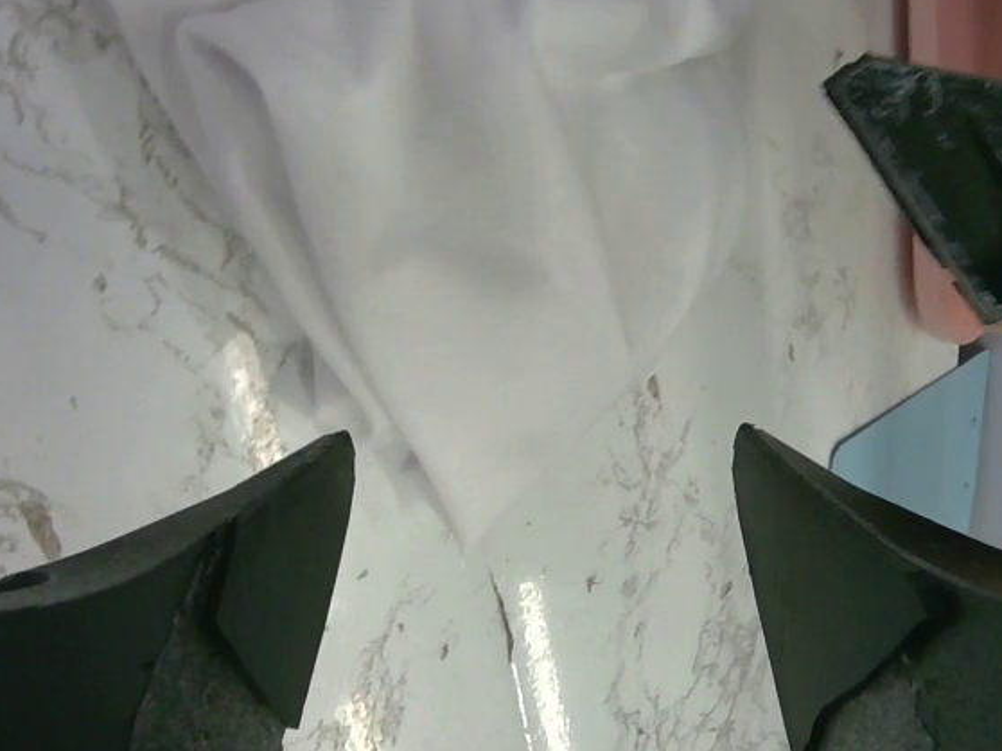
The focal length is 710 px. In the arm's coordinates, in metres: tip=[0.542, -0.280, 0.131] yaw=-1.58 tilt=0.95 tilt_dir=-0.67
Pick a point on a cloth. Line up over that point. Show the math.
Cloth: pixel (460, 128)
Going straight down, the gripper lands at: (365, 382)
Gap right in the picture ≈ 0.029 m
Gap up in the picture ≈ 0.073 m
Picture right, in the arm's axes = (cos(yaw), sin(yaw)) = (cos(-1.58), sin(-1.58)) = (-0.009, -1.000)
Picture up, in the arm's axes = (-sin(yaw), cos(yaw)) = (1.000, -0.009)
Move = gap right · picture right + gap up · picture up = 0.029 · (-0.009, -1.000) + 0.073 · (1.000, -0.009) = (0.073, -0.030) m
Target = tip + move = (0.542, -0.280) + (0.073, -0.030) = (0.615, -0.310) m
Distance to move = √(0.073² + (-0.030)²) = 0.079 m
Already lined up (within 0.02 m)? 0.079 ≥ 0.02, so no
